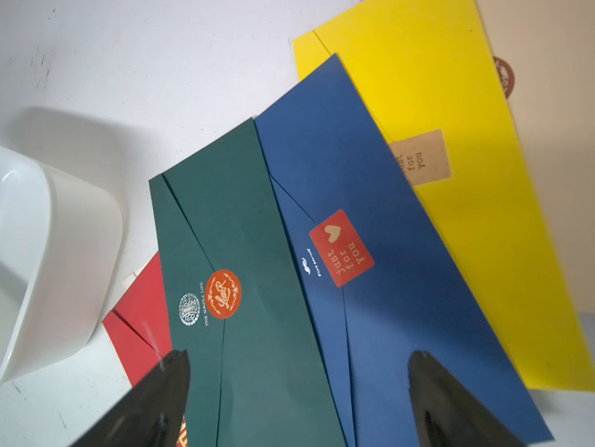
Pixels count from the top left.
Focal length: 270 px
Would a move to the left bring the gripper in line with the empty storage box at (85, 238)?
Yes.
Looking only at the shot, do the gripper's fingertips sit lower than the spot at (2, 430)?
No.
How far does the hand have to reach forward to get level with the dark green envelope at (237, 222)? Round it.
0.11 metres.
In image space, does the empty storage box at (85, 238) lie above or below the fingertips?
Above.
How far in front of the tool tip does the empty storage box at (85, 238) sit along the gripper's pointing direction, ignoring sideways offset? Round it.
0.12 metres.
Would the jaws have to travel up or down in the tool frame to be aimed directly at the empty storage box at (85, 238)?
Down.
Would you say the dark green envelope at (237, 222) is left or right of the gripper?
Left.
